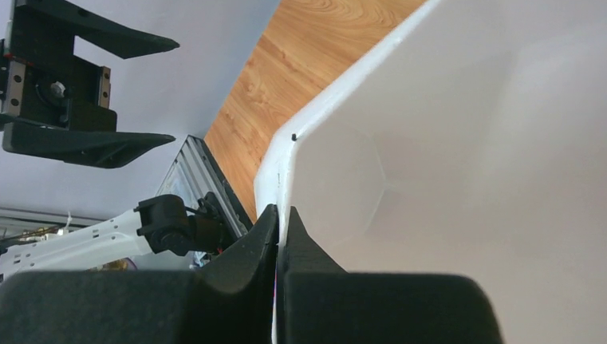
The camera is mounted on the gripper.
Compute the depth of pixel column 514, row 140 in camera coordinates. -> About 17.8 centimeters.
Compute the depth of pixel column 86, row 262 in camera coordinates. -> About 50.3 centimeters.
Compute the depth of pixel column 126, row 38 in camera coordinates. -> About 31.3 centimeters.
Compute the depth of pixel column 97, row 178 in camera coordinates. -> About 78.5 centimeters.
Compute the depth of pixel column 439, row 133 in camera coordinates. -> About 17.5 centimeters.
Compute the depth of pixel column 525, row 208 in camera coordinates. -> About 17.6 centimeters.
